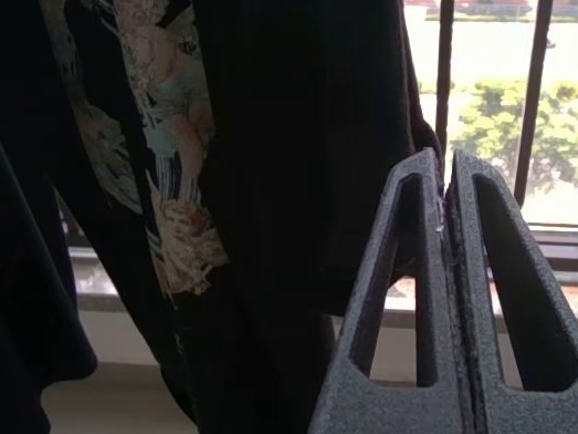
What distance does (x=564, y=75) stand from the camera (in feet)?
3.251

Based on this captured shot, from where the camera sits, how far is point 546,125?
41.48 inches

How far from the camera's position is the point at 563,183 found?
1.118 meters

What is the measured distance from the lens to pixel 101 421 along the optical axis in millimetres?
1388

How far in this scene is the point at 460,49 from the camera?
99.7 cm

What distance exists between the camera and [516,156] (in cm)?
107.1

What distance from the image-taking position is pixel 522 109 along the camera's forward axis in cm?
101.7
